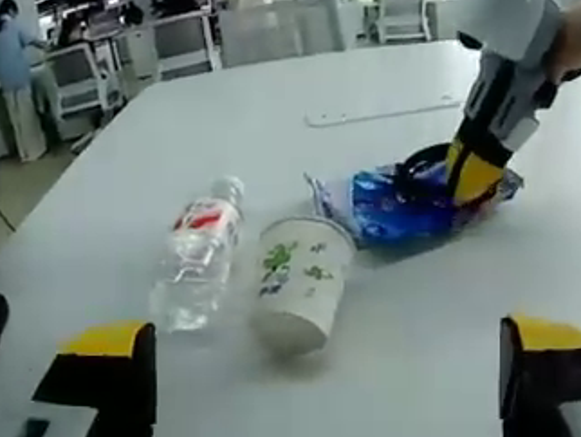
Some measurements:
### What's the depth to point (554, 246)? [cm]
Approximately 28.2 centimetres.

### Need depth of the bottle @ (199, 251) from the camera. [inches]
That's 11.6 inches.

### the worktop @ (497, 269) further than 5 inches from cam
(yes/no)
Yes.

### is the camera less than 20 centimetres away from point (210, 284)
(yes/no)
No.

